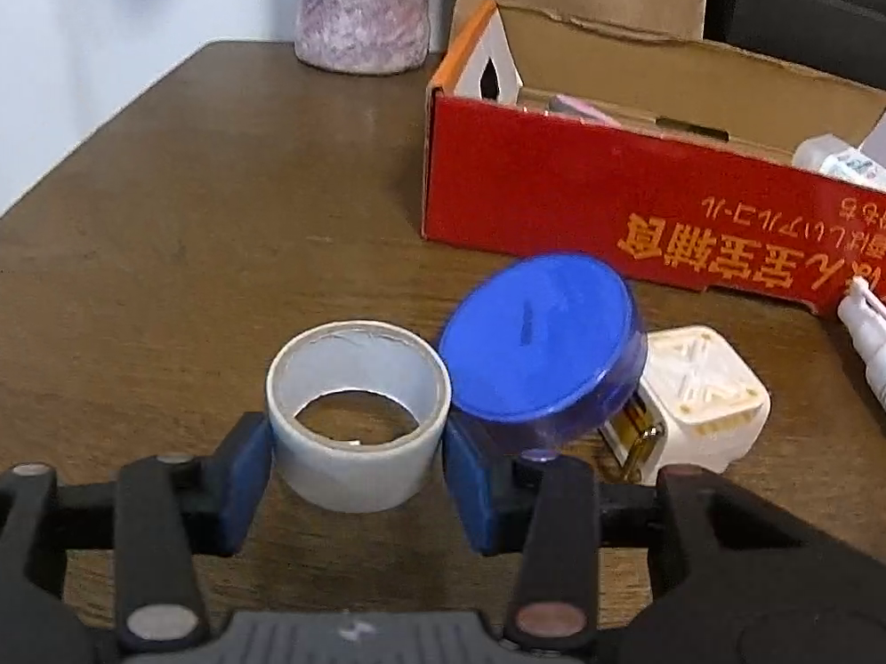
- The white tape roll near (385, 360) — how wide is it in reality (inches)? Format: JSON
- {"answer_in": 1.5}
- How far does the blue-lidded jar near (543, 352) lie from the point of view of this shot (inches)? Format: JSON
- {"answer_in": 7.2}
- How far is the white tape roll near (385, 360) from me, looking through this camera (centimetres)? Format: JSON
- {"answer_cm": 16.3}
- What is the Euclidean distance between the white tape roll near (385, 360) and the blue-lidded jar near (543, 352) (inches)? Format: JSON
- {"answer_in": 1.9}
